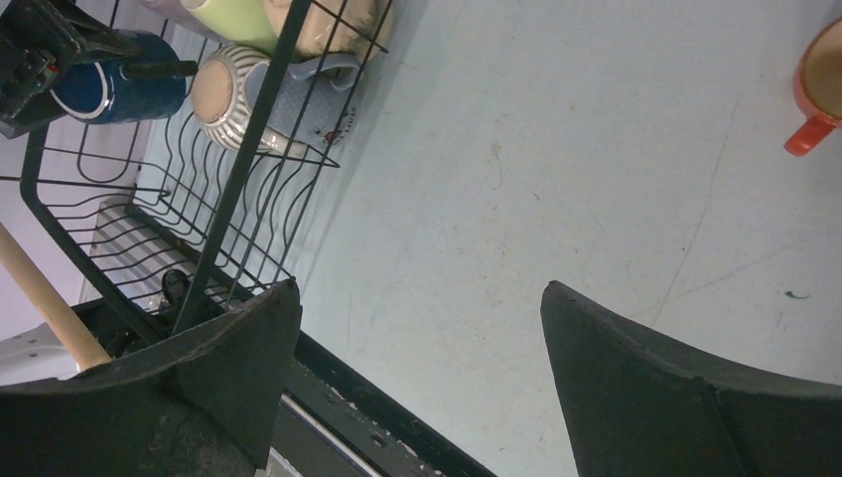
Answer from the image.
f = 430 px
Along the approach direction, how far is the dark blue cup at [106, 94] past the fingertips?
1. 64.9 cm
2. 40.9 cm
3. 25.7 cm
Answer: 3. 25.7 cm
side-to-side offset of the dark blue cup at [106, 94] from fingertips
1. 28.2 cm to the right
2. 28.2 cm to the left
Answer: 2. 28.2 cm to the left
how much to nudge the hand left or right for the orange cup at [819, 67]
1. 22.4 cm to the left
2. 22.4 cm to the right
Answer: 2. 22.4 cm to the right
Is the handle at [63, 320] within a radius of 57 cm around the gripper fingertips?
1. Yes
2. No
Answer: 1. Yes
